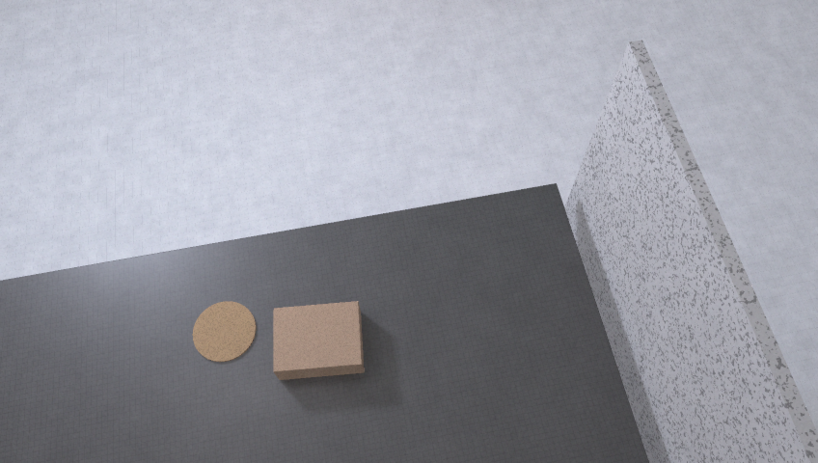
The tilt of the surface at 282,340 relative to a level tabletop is 0°.
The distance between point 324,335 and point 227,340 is 17.5 centimeters.
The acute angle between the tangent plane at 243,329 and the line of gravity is 90°.
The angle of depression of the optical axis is 63°.
